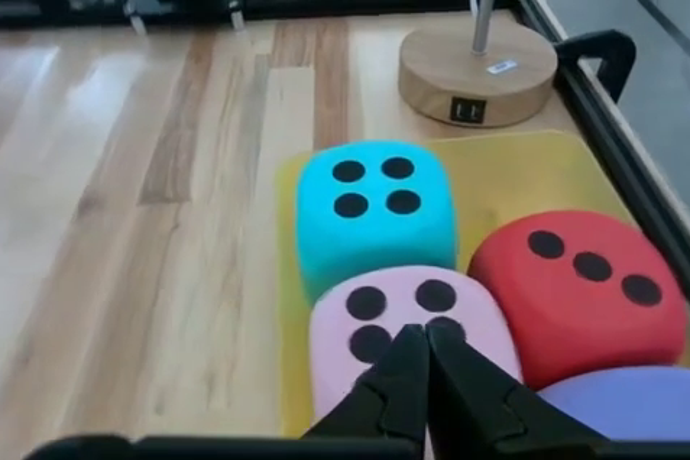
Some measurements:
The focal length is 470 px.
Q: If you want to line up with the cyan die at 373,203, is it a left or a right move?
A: left
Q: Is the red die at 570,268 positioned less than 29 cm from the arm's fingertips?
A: yes
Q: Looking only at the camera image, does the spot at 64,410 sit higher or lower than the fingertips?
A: lower
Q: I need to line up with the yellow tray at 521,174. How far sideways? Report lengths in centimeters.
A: right 9.6 cm
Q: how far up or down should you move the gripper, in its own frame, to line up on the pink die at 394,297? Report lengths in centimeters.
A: down 2.8 cm
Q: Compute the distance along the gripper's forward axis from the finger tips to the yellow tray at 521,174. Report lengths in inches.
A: approximately 10.5 in
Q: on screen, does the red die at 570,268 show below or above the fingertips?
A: above
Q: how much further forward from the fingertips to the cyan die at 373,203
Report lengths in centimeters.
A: approximately 13.1 cm
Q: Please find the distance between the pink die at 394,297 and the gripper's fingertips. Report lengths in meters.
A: approximately 0.089 m
